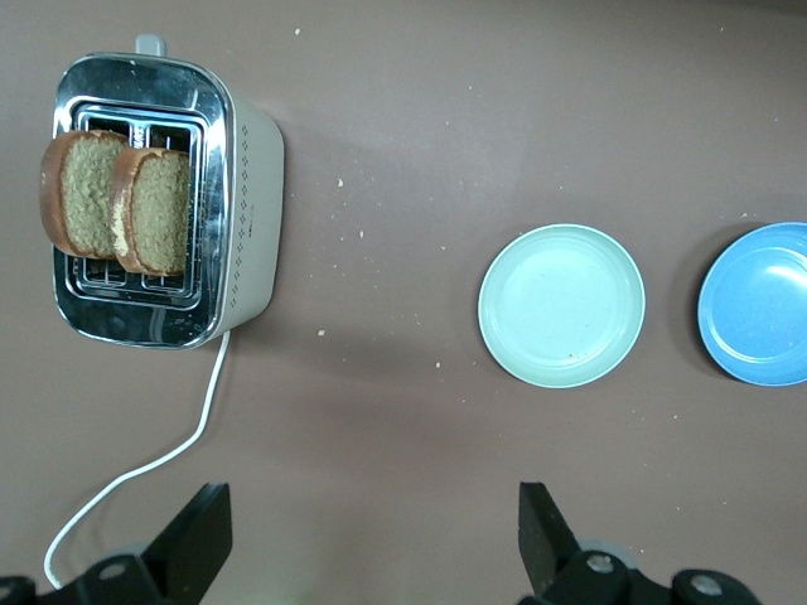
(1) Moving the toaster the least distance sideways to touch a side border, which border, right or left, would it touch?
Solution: Left.
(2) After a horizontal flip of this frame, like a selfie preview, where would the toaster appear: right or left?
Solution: Right.
